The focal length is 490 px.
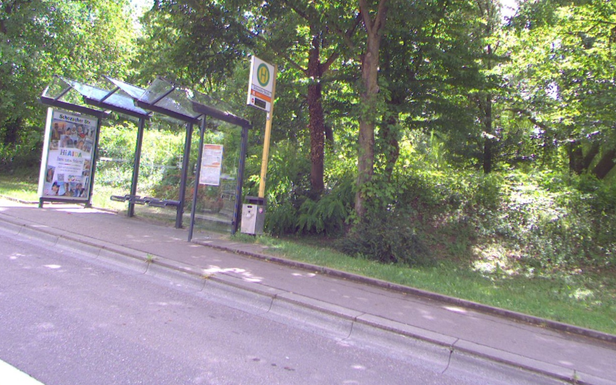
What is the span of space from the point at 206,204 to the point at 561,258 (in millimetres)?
8818

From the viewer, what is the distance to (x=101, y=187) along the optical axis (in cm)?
1706

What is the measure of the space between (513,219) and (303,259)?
22.3 feet

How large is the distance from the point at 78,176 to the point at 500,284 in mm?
9617

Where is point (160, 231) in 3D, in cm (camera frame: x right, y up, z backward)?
(-297, -75, -980)

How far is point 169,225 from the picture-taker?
10.9 metres

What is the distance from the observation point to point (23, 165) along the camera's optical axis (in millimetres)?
20242

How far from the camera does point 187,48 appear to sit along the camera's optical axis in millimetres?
12854

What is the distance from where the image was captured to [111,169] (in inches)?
729

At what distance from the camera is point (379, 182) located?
32.7 ft

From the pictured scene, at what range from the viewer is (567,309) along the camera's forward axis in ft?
22.9

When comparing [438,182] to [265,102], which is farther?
[438,182]

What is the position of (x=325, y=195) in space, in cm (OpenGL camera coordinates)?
(46, -8, -1318)

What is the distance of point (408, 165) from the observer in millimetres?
16755

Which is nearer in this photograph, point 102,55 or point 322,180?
point 322,180

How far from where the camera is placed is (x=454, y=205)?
13.5 m

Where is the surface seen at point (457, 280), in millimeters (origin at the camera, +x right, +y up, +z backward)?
(2453, -1380, -8306)

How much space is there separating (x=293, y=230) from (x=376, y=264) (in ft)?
13.2

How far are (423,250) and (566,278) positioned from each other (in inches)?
107

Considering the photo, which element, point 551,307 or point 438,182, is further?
point 438,182

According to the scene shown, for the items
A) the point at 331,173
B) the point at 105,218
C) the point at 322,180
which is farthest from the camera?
the point at 331,173

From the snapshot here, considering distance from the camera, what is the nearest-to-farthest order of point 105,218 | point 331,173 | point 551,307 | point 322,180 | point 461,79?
point 551,307, point 105,218, point 461,79, point 322,180, point 331,173

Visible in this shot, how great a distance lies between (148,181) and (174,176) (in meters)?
0.92
